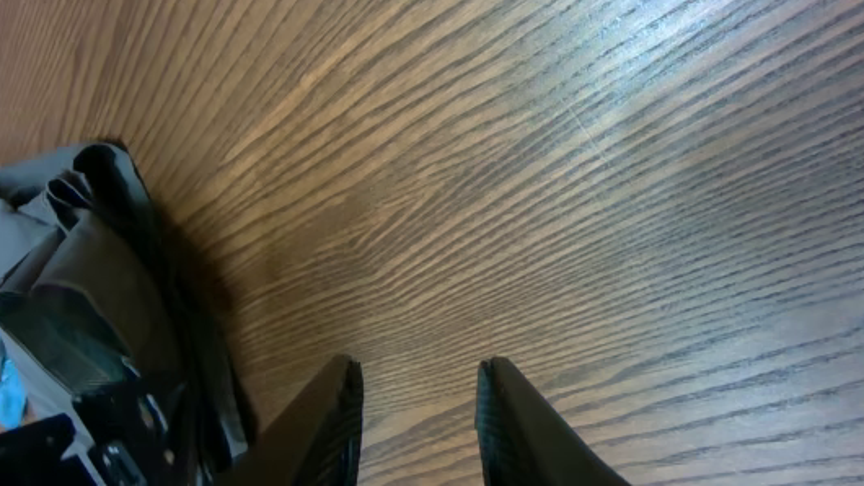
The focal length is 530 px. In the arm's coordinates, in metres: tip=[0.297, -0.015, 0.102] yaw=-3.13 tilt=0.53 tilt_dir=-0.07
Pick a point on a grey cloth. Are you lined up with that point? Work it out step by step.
Grey cloth: pixel (101, 320)
Where the gripper would land: (582, 185)
Error right in the image ≈ -0.233 m
Error up in the image ≈ -0.108 m
Image right, in the arm's axes = (cos(yaw), sin(yaw)) = (cos(-3.13), sin(-3.13)) = (-1.000, -0.012)
Image up, in the arm's axes = (-sin(yaw), cos(yaw)) = (0.012, -1.000)
Move = error right × image right + error up × image up = -0.233 × (-1.000, -0.012) + (-0.108) × (0.012, -1.000) = (0.232, 0.111) m
Goal = tip + move = (0.297, -0.015) + (0.232, 0.111) = (0.529, 0.096) m
Distance to move = √(0.232² + 0.111²) = 0.257 m
Lined up (within 0.02 m)? 0.257 ≥ 0.02, so no
